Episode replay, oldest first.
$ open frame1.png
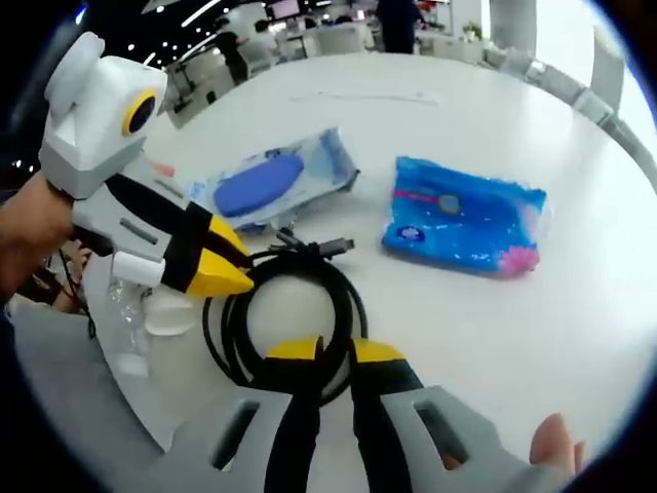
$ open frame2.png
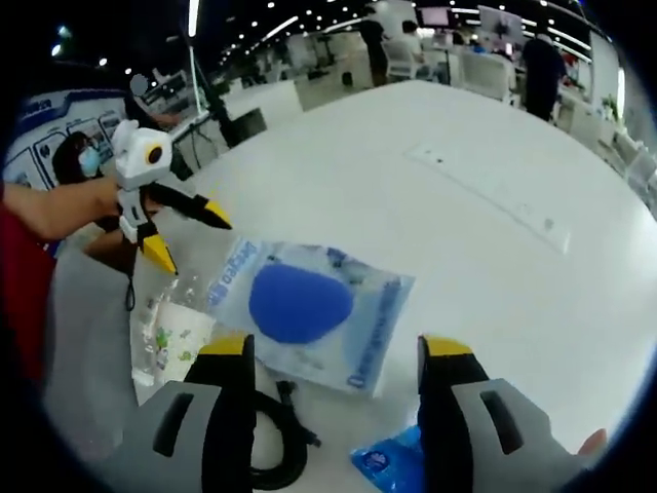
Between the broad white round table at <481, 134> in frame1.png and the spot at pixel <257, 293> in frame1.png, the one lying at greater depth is the broad white round table at <481, 134> in frame1.png.
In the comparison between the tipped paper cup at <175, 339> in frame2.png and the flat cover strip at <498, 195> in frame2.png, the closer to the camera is the tipped paper cup.
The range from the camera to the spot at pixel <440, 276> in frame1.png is one hundred thirty-nine millimetres.
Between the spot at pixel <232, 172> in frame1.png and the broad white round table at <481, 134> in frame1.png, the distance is three hundred forty-four millimetres.
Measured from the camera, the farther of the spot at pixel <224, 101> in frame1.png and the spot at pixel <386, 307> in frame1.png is the spot at pixel <224, 101> in frame1.png.
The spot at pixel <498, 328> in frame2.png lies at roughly one hundred forty-two millimetres from the camera.
